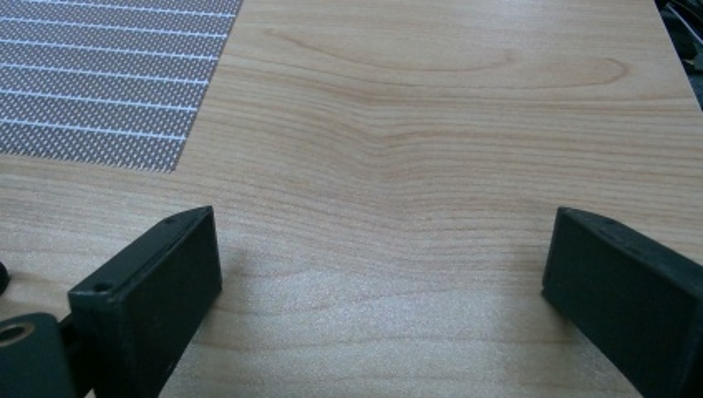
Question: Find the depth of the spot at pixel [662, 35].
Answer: 0.145 metres

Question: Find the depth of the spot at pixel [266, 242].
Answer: 0.104 metres

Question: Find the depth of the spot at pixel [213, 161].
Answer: 0.117 metres

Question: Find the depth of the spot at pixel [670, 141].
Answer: 0.121 metres

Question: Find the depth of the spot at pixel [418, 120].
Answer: 0.125 metres

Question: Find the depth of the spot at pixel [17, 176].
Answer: 0.114 metres

